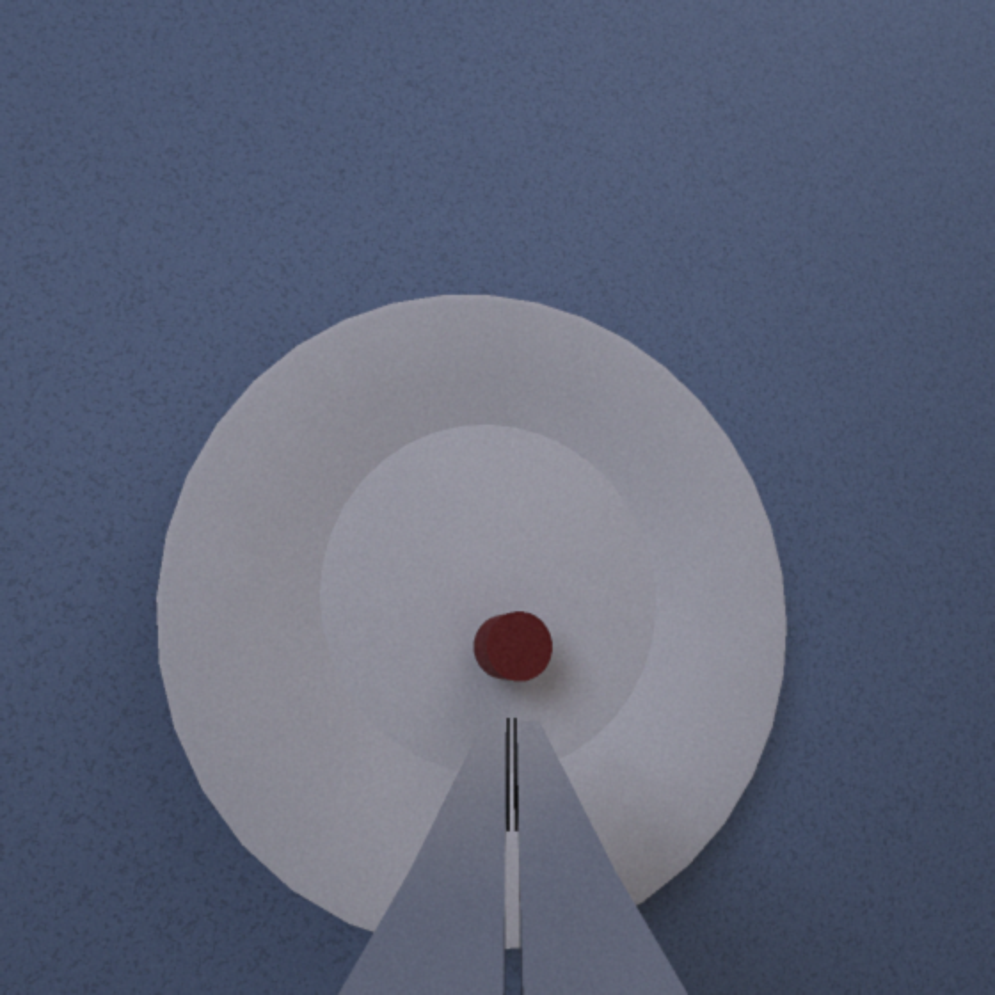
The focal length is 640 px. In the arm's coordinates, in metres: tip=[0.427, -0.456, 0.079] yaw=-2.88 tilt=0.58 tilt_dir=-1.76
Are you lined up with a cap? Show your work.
Cap: at (514, 645)
Where the gripper would land: (454, 718)
Gap right in the image ≈ 0.016 m
Gap up in the image ≈ 0.026 m
Image right, in the arm's axes = (cos(yaw), sin(yaw)) = (cos(-2.88), sin(-2.88)) = (-0.966, -0.259)
Image up, in the arm's axes = (-sin(yaw), cos(yaw)) = (0.259, -0.966)
Move = gap right × image right + gap up × image up = 0.016 × (-0.966, -0.259) + 0.026 × (0.259, -0.966) = (-0.009, -0.029) m
New position = tip + move = (0.427, -0.456) + (-0.009, -0.029) = (0.418, -0.485) m
Distance to move = √((-0.009)² + (-0.029)²) = 0.030 m
Lined up (within 0.02 m)? 0.030 ≥ 0.02, so no
